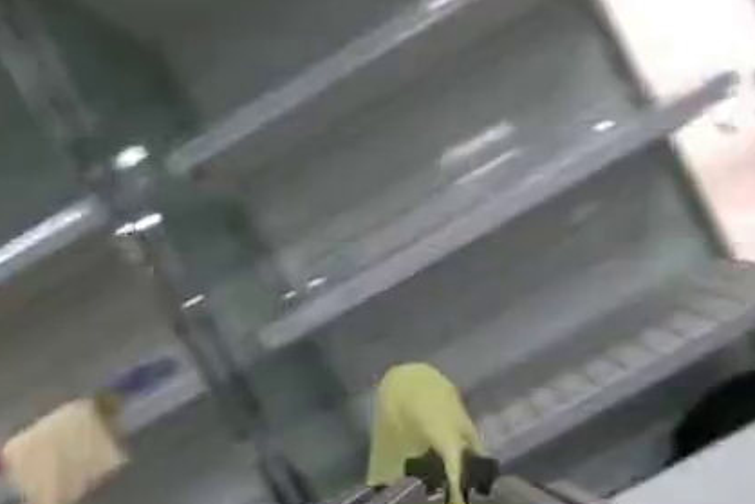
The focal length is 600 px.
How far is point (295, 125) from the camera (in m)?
1.11
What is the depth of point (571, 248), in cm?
134.7
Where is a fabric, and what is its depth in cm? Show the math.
Location: (62, 456)
Edge pixels: (17, 489), (113, 425)
Span in the image = √((113 - 17)² + (489 - 425)²) = 115 px
Physical span ≈ 19.3 cm
Distance = focal length · physical span / span in the image = 600 · 19.3 / 115 = 100.7 cm
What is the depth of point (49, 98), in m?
0.99
